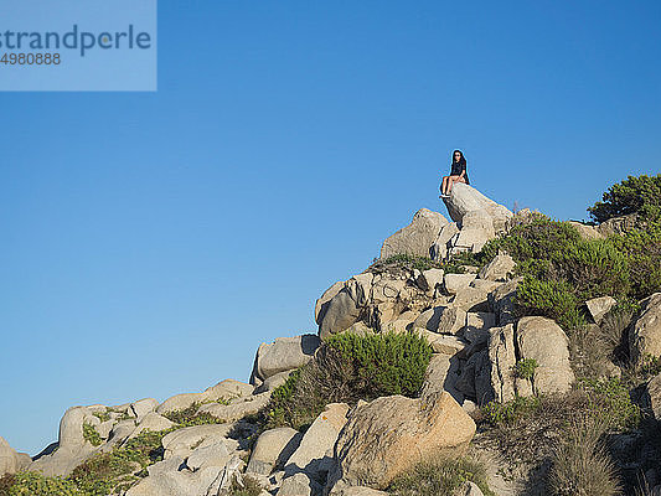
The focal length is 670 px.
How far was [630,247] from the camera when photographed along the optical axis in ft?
50.8

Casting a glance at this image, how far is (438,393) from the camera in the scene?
9.90 m

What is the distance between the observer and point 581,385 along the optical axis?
1149 centimetres

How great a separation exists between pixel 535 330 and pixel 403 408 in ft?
13.1

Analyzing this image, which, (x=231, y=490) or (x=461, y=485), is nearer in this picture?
(x=461, y=485)

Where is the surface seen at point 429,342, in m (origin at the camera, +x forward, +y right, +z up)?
(15.52, 2.31, -2.21)

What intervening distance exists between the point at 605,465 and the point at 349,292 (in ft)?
42.5

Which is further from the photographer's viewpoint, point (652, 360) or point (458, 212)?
point (458, 212)

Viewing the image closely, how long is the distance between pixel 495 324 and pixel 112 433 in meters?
11.9

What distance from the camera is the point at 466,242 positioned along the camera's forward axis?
23.7 m

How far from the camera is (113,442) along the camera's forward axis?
18.9 meters

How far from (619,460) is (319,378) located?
7.12 metres

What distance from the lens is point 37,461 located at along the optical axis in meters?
18.7

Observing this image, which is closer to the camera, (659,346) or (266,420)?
(659,346)

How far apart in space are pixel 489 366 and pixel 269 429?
16.2 feet

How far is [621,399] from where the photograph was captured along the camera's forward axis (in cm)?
1057

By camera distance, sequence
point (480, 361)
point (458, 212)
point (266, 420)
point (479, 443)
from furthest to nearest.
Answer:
point (458, 212), point (266, 420), point (480, 361), point (479, 443)

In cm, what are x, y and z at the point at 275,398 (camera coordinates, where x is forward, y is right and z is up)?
(1581, -129, -356)

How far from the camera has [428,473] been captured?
29.9 feet

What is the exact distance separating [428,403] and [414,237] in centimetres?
1709

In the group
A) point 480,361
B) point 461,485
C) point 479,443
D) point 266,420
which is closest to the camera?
point 461,485

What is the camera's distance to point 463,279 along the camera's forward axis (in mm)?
19839

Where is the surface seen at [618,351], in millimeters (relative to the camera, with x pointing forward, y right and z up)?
(12554, 5450, -1962)
